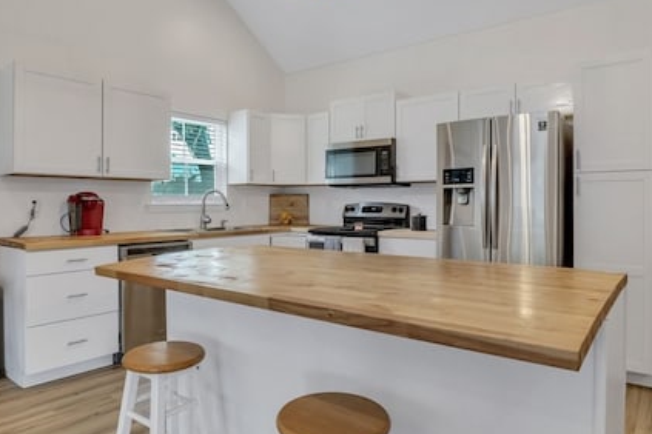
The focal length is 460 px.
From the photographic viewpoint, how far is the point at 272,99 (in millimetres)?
5316

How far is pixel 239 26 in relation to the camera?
4903mm

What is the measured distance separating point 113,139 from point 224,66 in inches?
66.4

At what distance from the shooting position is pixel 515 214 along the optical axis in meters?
3.21

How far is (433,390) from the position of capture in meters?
1.38

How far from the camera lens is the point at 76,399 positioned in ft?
8.90

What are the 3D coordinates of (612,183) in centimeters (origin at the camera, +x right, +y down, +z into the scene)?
(189, -22, 312)

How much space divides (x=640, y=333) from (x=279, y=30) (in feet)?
13.7

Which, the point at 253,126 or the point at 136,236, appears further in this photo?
the point at 253,126

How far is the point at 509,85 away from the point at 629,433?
8.02 ft

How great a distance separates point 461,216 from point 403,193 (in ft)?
3.69

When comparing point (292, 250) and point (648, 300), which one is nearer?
point (292, 250)

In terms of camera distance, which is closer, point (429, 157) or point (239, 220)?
point (429, 157)

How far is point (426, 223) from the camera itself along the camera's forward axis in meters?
4.35

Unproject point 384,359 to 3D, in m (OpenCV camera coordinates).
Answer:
(0.18, 0.45, 1.47)

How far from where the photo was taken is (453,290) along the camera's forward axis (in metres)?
1.36

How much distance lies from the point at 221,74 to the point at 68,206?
205 cm

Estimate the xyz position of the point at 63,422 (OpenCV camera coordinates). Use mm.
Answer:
(-1406, 1100, 2421)

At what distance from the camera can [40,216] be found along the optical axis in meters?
3.37

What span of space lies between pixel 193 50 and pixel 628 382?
4.49m

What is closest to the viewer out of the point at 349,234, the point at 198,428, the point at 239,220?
the point at 198,428

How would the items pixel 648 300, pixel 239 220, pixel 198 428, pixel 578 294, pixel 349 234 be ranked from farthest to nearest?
1. pixel 239 220
2. pixel 349 234
3. pixel 648 300
4. pixel 198 428
5. pixel 578 294

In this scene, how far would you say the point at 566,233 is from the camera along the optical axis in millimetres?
3315
